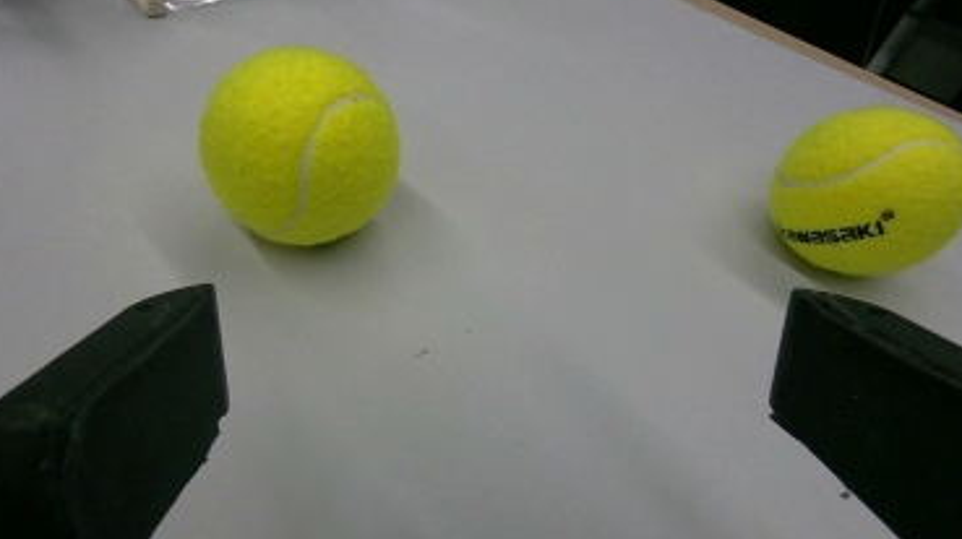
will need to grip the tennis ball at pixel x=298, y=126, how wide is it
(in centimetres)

Best guess: 6.1 cm.

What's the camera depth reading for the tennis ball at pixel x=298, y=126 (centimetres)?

I'd estimate 16.5 cm.

